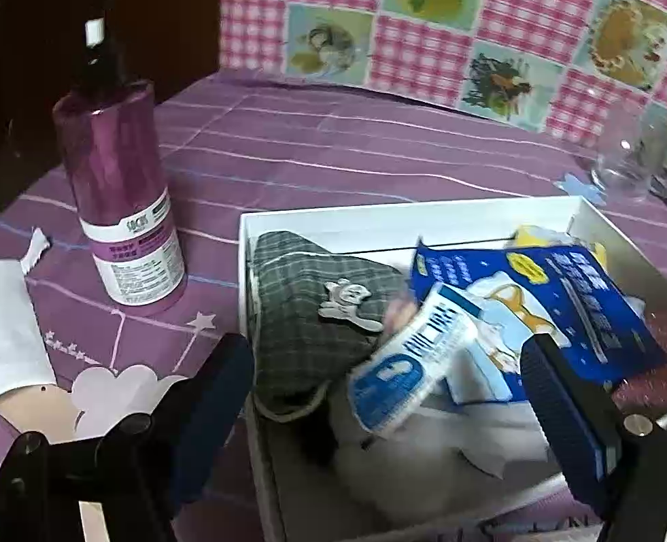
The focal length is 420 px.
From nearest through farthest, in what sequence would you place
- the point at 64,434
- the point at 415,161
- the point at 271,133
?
the point at 64,434 → the point at 415,161 → the point at 271,133

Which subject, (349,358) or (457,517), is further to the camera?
(349,358)

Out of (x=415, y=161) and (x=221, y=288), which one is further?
(x=415, y=161)

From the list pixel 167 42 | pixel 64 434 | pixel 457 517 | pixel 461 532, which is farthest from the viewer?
pixel 167 42

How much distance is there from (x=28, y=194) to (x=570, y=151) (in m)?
0.62

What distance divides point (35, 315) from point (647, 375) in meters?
0.36

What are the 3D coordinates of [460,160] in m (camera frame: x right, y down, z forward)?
(0.131, -0.114, 0.407)

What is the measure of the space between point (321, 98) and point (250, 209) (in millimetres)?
264

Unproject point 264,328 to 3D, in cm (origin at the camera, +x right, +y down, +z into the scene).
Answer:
(-2.9, 2.4, 17.0)

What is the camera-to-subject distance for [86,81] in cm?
15.7

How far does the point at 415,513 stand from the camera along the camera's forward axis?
129mm

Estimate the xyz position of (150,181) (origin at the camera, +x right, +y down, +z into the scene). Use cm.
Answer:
(-9.6, -4.4, 19.8)

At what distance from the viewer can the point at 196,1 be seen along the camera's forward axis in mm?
508

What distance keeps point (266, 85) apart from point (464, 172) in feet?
1.06

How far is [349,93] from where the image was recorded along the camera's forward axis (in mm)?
531

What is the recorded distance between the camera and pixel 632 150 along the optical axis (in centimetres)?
32.8

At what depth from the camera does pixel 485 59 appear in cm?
43.7

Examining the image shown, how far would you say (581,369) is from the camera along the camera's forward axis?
166 mm

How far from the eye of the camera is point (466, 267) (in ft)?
0.69

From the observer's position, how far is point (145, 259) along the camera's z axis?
8.46 inches

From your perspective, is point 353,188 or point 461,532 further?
point 353,188

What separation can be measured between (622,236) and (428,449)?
0.23 m

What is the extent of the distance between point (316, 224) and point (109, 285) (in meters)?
0.14
